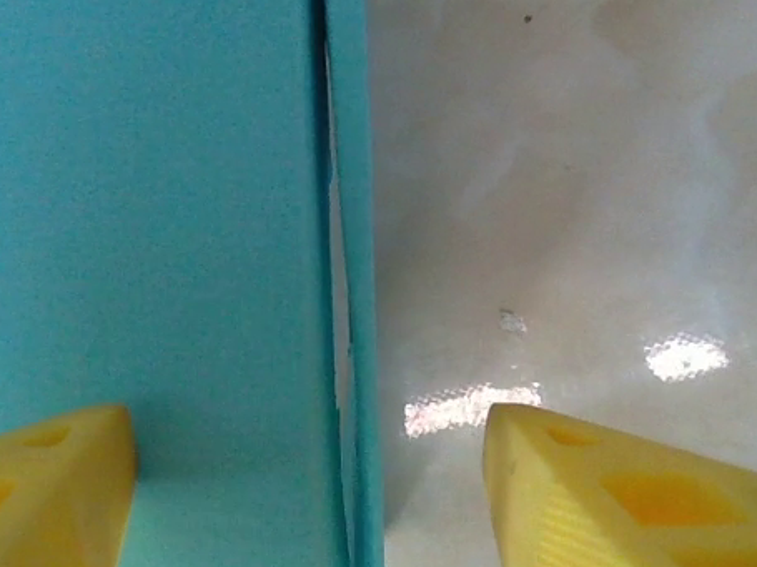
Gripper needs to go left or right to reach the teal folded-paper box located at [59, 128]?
left

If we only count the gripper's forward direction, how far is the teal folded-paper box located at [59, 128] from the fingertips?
18 mm

